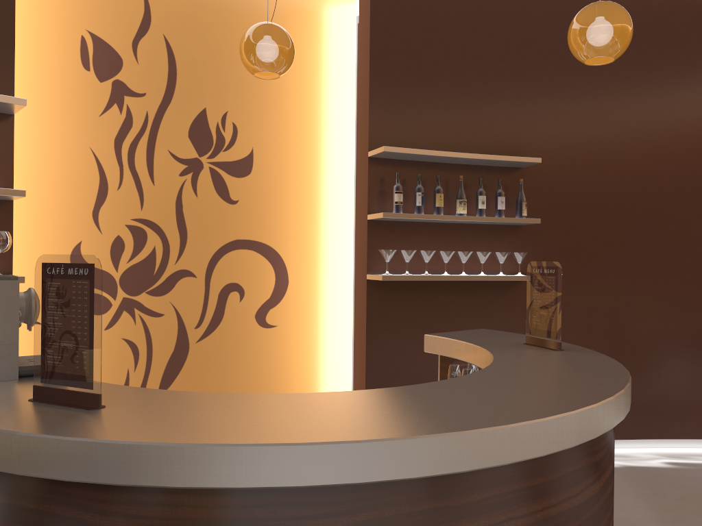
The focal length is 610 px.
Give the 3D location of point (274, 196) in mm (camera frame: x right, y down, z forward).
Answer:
(-598, -523, 4754)

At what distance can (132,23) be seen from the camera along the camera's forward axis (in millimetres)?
4198

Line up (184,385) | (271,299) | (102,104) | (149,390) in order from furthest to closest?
1. (271,299)
2. (184,385)
3. (102,104)
4. (149,390)

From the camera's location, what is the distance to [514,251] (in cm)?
469

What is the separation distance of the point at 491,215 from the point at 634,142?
1351 mm

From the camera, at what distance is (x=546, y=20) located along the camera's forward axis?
473 centimetres

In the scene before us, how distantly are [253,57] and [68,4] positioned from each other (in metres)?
1.70

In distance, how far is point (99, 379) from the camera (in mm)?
1635

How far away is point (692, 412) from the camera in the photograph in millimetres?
4889

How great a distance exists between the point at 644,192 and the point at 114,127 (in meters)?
4.04

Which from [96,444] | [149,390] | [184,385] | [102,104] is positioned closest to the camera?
[96,444]

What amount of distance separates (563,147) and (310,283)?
89.3 inches

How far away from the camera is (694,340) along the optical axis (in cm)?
489

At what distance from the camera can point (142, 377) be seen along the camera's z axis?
4257mm

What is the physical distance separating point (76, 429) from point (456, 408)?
0.97 metres

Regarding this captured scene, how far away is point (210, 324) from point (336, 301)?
1079mm

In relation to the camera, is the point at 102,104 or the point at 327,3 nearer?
the point at 102,104

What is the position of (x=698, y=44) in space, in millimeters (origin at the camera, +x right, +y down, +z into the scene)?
(2787, -1758, 4879)

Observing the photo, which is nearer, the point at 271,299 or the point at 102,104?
the point at 102,104

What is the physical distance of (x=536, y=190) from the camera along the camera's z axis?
473cm

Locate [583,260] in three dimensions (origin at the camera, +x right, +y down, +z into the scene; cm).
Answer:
(183, -2, 480)

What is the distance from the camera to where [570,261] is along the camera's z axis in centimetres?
479

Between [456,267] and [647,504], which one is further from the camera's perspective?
[456,267]
